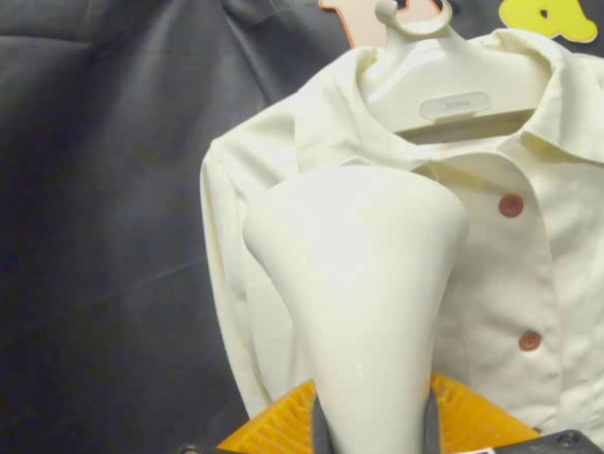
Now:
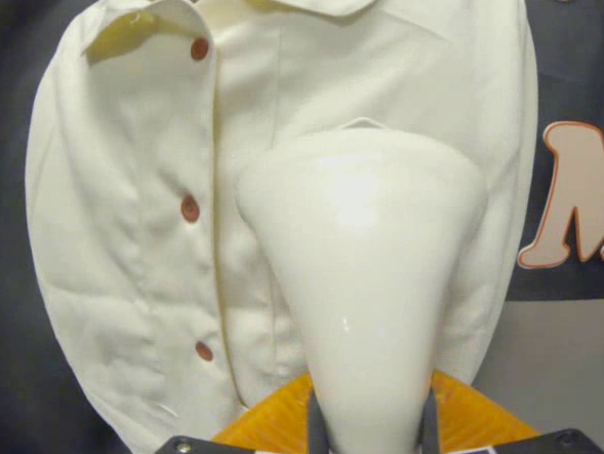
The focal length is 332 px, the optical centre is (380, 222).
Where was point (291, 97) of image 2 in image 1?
out of view
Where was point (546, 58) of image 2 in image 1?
hidden
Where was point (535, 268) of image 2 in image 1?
out of view
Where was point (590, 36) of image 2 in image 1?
out of view
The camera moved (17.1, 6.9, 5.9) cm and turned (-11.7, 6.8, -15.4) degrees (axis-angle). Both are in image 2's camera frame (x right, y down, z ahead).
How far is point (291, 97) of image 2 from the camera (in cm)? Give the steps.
Same point in image 1: out of view, so can't triangulate
Estimated depth ≈ 14.4 cm
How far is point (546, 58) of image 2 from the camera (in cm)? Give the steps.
Same point in image 1: hidden, so can't triangulate
Estimated depth ≈ 45.2 cm
